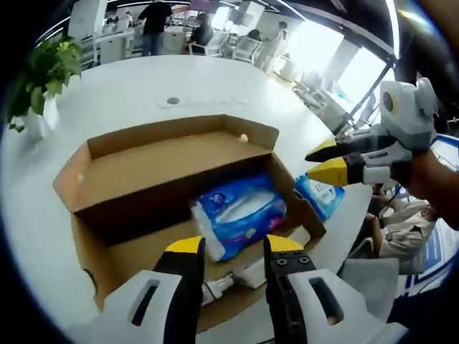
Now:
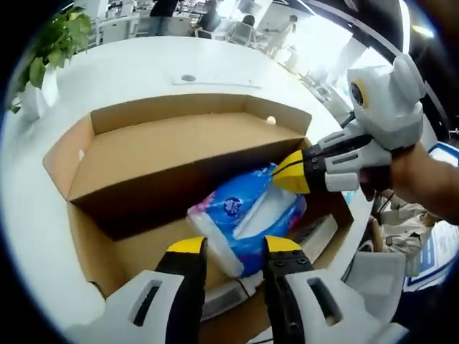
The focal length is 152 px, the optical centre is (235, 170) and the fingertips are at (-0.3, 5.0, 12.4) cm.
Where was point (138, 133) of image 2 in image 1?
[129, 156]
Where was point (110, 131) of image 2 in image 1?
[105, 156]
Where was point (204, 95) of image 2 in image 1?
[185, 119]
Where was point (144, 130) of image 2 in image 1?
[134, 153]
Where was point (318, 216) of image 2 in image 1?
[290, 226]
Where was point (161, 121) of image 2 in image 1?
[148, 145]
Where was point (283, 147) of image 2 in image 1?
[253, 162]
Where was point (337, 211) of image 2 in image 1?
[308, 223]
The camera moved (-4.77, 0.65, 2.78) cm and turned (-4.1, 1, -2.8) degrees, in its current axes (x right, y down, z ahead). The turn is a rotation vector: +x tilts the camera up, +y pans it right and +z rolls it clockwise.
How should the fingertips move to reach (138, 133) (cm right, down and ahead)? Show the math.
In image 1: (129, 156)
Lens distortion: too large to triangulate
Depth by eye ≈ 16.2 cm
Right of the camera ≈ -12.4 cm
Down from the camera ≈ -4.8 cm
From the fingertips = (right, down, depth) - fingertips = (-12.4, -4.8, 16.2) - (-0.3, 5.0, 12.4) = (-12.1, -9.8, 3.8) cm
Between the fingers? no
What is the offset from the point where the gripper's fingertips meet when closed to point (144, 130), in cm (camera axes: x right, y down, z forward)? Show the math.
In image 1: (134, 153)
Lens distortion: too large to triangulate
Depth by eye ≈ 17.2 cm
Right of the camera ≈ -12.2 cm
Down from the camera ≈ -5.5 cm
From the fingertips = (right, down, depth) - fingertips = (-12.2, -5.5, 17.2) - (-0.3, 5.0, 12.4) = (-11.9, -10.5, 4.8) cm
Between the fingers? no
